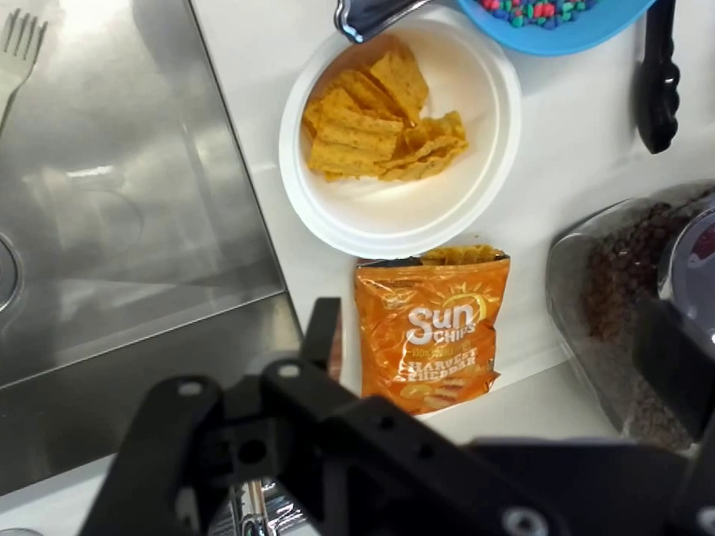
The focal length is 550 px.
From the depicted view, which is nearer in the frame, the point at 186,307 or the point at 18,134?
the point at 18,134

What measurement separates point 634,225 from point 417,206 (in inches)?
6.59

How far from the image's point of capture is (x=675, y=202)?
417mm

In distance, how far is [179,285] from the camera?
0.584 metres

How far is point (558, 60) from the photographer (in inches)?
15.28

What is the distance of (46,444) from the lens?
0.601 meters

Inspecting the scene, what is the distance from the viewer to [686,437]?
0.430 meters

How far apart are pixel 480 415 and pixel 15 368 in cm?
48.3

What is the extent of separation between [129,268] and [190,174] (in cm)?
11.8

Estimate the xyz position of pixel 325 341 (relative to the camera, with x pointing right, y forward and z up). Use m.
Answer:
(-0.008, 0.134, -0.018)

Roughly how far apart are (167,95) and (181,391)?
44.0 cm

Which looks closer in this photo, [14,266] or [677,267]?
[677,267]

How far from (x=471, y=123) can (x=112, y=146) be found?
324 millimetres

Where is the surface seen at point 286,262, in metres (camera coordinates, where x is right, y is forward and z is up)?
(-0.052, 0.406, 0.004)

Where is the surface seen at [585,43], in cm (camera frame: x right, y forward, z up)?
(13.5, 31.8, 13.3)

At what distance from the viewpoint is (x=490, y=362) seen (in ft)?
1.561

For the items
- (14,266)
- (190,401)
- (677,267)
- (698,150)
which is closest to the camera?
(190,401)

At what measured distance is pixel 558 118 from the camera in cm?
41.5

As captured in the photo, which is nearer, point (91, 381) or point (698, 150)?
point (698, 150)

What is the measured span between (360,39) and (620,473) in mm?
228

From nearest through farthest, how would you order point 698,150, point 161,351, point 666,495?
point 666,495, point 698,150, point 161,351

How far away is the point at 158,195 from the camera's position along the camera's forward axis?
1.740 feet

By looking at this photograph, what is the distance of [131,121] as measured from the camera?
0.493m
